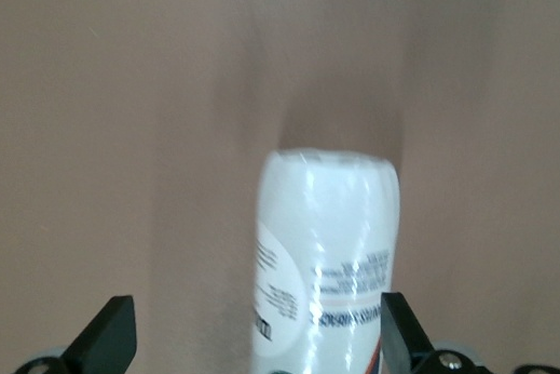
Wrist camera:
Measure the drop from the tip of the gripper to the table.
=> To bring its tips level with the table, the hand must descend 10.9 centimeters.
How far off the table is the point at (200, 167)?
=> The point at (200, 167) is 0.0 centimeters above the table.
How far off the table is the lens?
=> The camera is 26.6 centimeters above the table.
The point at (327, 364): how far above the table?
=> Measured up from the table, the point at (327, 364) is at 7.6 centimeters.
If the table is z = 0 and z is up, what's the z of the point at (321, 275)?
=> Relative to the table, the height of the point at (321, 275) is 7.5 centimeters.
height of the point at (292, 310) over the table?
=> Measured up from the table, the point at (292, 310) is at 7.4 centimeters.
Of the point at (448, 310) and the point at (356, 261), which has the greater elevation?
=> Of the point at (448, 310) and the point at (356, 261), the point at (356, 261) is higher.
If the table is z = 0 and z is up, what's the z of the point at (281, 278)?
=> Relative to the table, the height of the point at (281, 278) is 7.0 centimeters.
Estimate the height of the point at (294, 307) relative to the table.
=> Relative to the table, the height of the point at (294, 307) is 7.4 centimeters.
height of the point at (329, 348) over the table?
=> The point at (329, 348) is 7.6 centimeters above the table.
